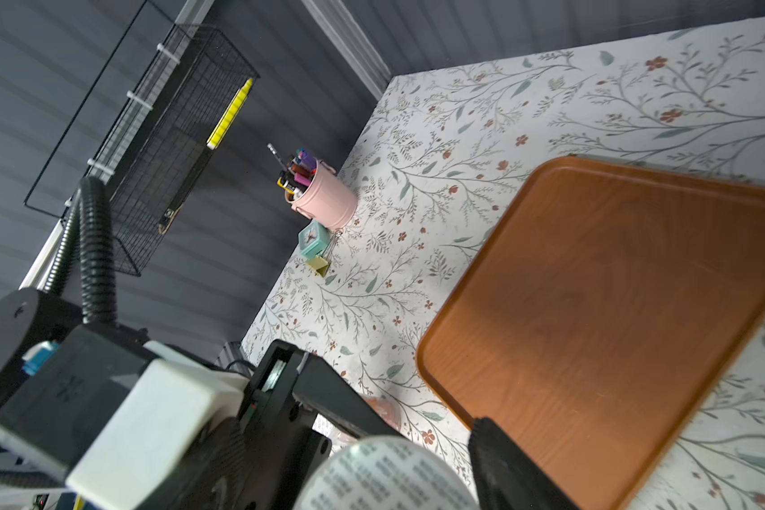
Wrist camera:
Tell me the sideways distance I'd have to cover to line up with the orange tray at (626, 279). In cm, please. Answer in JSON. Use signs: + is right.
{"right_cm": 24.8}
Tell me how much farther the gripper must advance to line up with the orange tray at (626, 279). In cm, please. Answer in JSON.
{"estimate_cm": 18.7}
